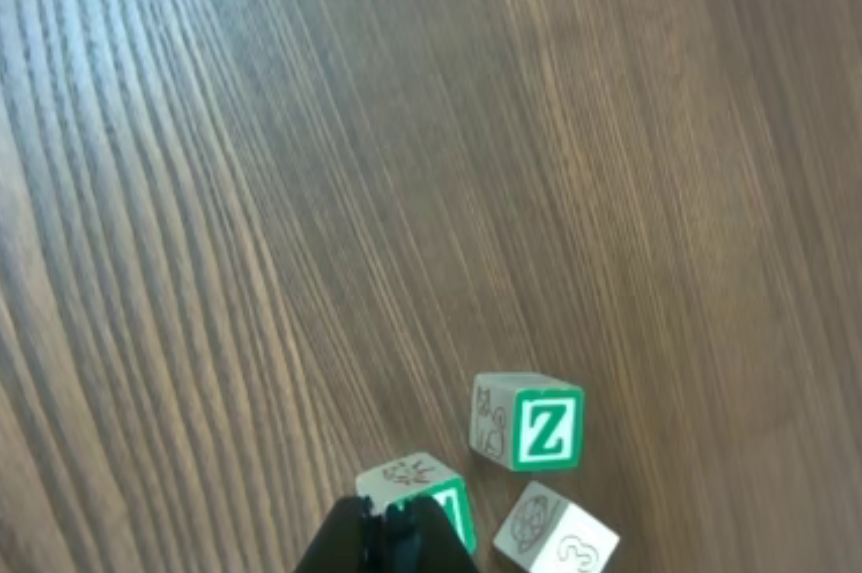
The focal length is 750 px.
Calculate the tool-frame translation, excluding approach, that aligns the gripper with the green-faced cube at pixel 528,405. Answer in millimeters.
48 mm right / 88 mm down
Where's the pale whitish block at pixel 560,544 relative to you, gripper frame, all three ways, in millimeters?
62 mm right / 141 mm down / 133 mm forward
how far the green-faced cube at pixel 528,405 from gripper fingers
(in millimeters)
179 mm
